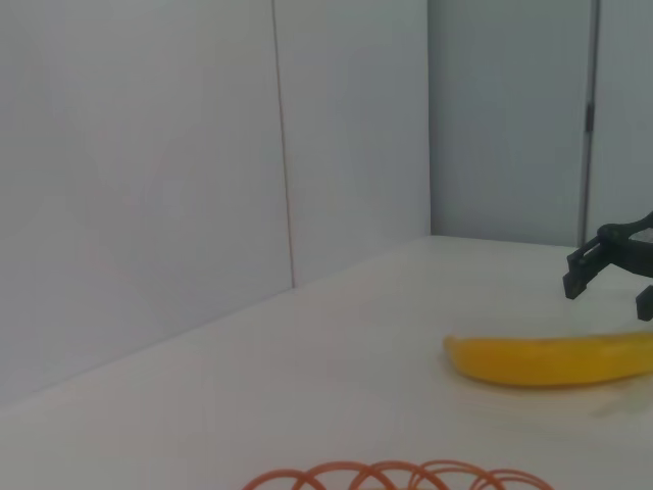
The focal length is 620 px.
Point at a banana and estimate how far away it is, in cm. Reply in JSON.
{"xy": [597, 357], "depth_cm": 50.1}
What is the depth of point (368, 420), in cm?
47.2
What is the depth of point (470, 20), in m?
1.035
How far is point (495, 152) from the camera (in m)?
1.056
